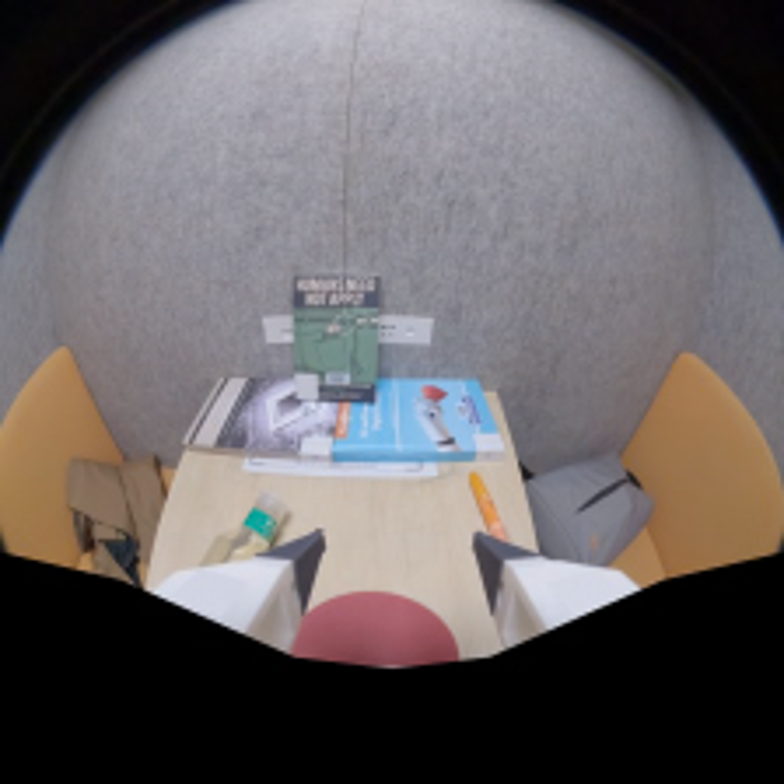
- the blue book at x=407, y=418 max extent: 26 cm
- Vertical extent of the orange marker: 2 cm
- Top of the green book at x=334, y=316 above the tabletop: 21 cm
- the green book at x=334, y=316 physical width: 13 cm
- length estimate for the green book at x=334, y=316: 20 cm
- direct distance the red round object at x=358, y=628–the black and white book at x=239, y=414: 39 cm
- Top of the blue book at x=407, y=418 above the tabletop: 3 cm
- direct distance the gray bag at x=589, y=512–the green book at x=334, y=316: 60 cm
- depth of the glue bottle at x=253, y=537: 29 cm
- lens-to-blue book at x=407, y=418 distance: 49 cm
